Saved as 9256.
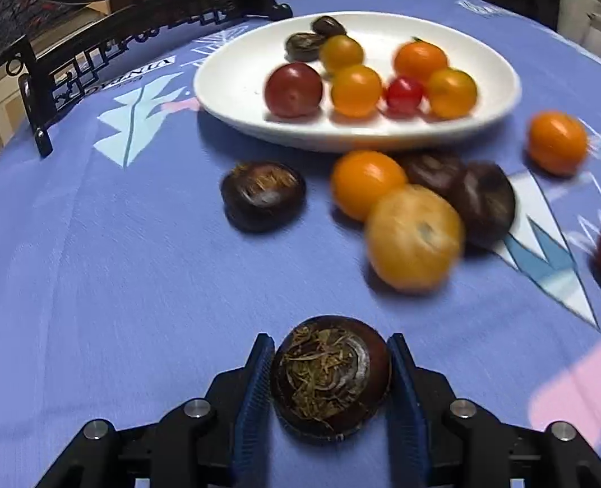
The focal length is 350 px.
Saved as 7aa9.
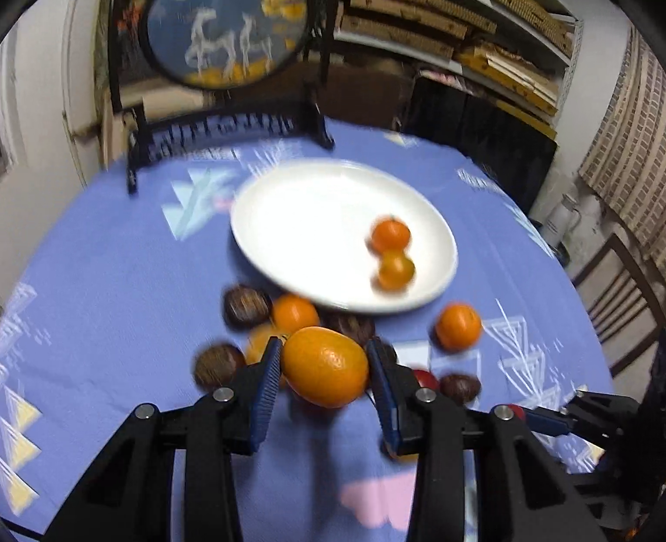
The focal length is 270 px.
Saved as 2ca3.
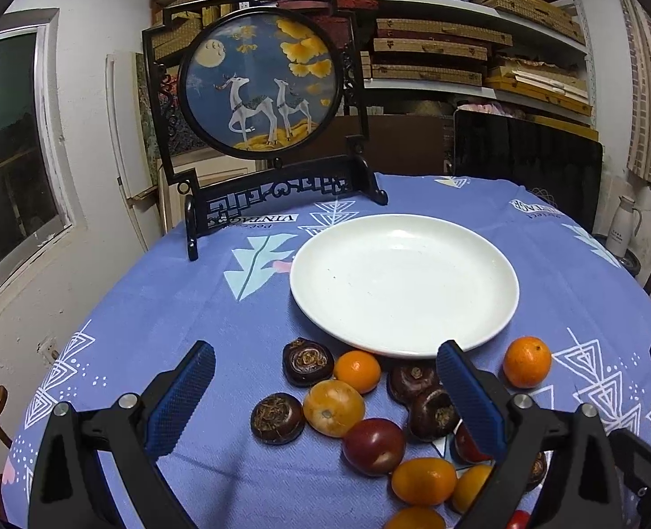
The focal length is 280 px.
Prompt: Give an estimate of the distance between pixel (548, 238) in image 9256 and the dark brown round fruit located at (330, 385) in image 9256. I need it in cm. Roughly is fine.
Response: 15 cm.

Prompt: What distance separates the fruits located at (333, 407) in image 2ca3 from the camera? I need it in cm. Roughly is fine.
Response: 16 cm.

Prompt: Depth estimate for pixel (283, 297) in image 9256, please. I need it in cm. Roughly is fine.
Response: 15 cm.

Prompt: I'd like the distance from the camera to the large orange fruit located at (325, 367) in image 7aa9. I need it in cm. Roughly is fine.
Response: 10 cm.

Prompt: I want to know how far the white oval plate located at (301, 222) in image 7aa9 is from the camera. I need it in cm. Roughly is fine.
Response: 30 cm.

